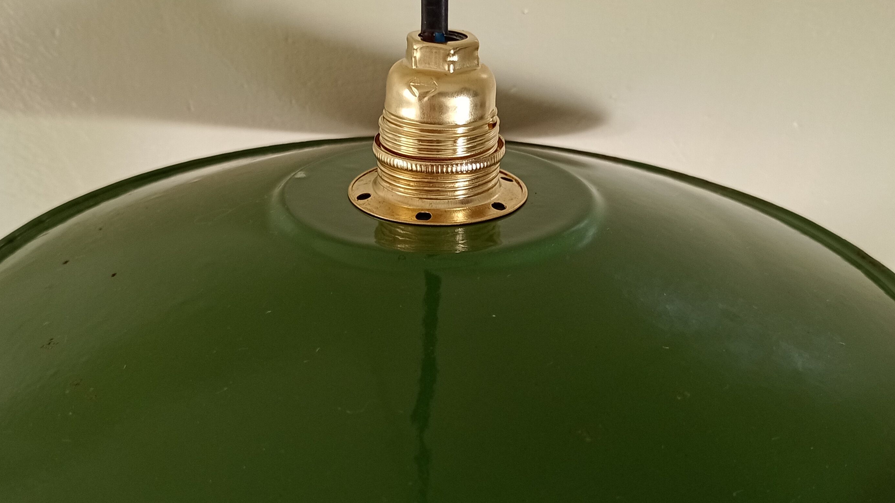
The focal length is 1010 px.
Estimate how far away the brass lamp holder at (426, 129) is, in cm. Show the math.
Endpoints: (448, 32), (448, 224)
True size ≈ 4.5 cm
Size in pixels = 224 − 32 = 192 px
Distance = focal length × true size ÷ size in pixels = 1010 × 4.5 ÷ 192 = 23.7 cm
